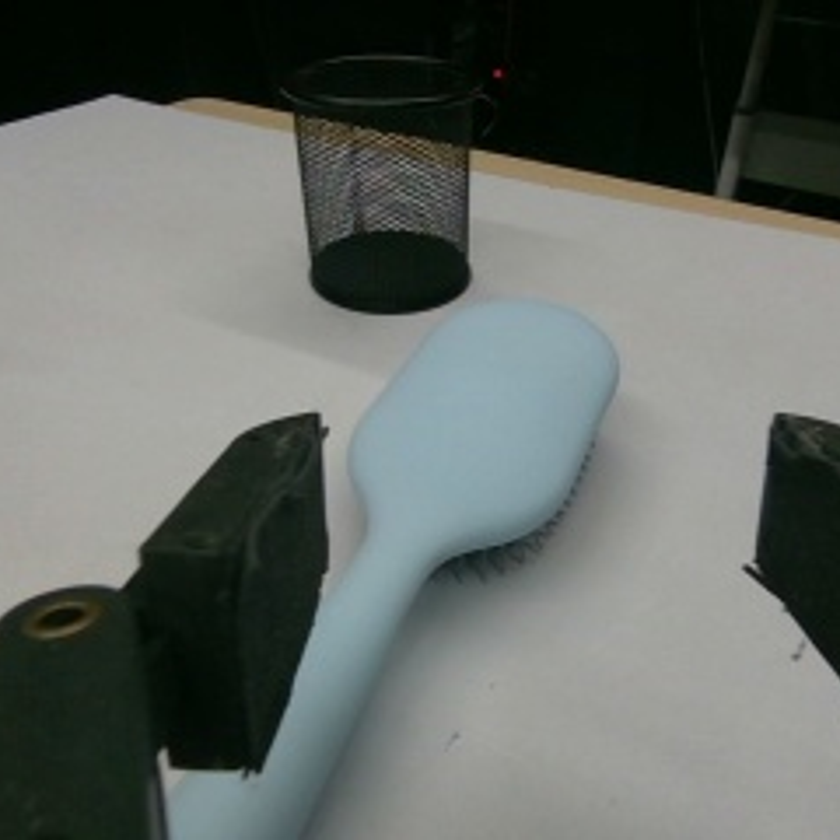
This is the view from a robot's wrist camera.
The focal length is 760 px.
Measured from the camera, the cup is 30.7 cm away.
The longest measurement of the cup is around 12.4 cm.
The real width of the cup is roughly 7.4 cm.
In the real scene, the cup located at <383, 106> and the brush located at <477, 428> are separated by 15.1 cm, point to point.
